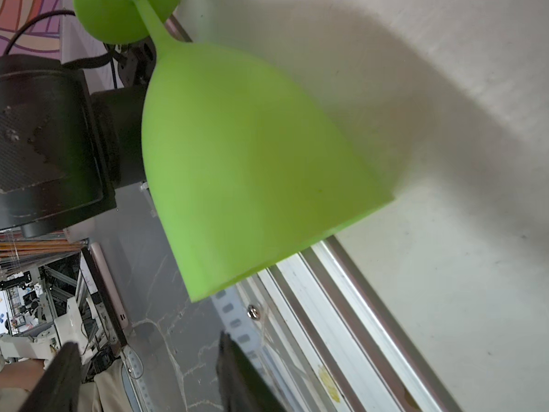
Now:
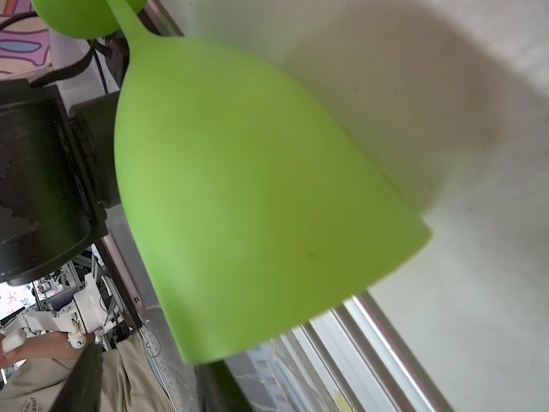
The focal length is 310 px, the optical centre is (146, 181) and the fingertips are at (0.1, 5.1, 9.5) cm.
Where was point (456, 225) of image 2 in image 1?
[416, 195]
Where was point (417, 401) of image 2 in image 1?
[390, 352]
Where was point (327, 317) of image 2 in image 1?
[308, 280]
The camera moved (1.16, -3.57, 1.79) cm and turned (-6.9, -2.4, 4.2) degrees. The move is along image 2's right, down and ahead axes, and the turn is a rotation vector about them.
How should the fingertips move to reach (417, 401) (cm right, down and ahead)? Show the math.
In image 1: (390, 352)
Lens distortion: small
Without the rotation = (390, 352) rotated by (6.9, 2.4, -4.2) degrees = (408, 293)
Parallax in y = 293 - 401 = -108 px
Pixels from centre = 293 - 181 = 112 px
Depth = (focal length * move down - pixels from centre * move ahead) / parallax = (310 * (-3.57) - 112 * 1.79) / (-108) = (-1106.7 - 200.48) / (-108) = -1307.18 / (-108) = 12.1 cm
Right of the camera ≈ 10.6 cm
Down from the camera ≈ 8.0 cm
Offset = (right, down, depth) - fingertips = (10.6, 8.0, 12.1) - (0.1, 5.1, 9.5) = (10.5, 2.9, 2.6) cm
Would closing now pinch that exact spot? no
